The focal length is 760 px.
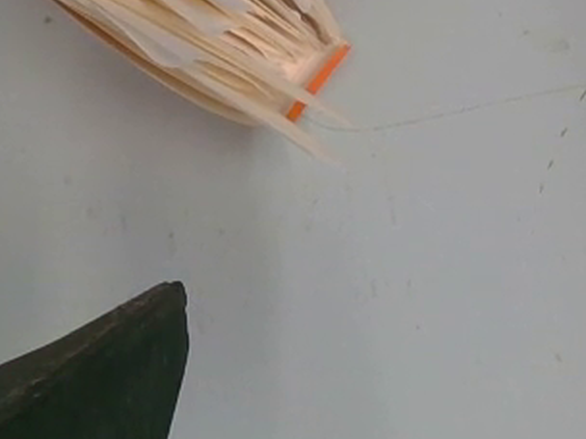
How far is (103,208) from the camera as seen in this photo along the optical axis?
32.3 centimetres

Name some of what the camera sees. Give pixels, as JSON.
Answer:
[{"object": "orange band", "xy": [317, 81]}]

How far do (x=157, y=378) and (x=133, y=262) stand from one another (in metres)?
0.187

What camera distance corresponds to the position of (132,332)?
0.416 ft

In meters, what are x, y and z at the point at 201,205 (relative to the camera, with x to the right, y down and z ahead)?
(-0.037, -0.006, 0.321)

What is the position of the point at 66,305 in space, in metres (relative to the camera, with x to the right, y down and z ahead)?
(-0.089, 0.034, 0.320)

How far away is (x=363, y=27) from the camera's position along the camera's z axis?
32.4cm

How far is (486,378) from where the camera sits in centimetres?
30.5

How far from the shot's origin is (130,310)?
5.32 inches

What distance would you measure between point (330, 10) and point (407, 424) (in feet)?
0.585

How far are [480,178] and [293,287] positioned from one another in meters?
0.091

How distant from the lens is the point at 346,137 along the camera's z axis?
0.320 m

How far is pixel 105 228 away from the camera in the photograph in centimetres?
32.2

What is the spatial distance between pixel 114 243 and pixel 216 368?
66 mm

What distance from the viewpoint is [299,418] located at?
1.014 feet
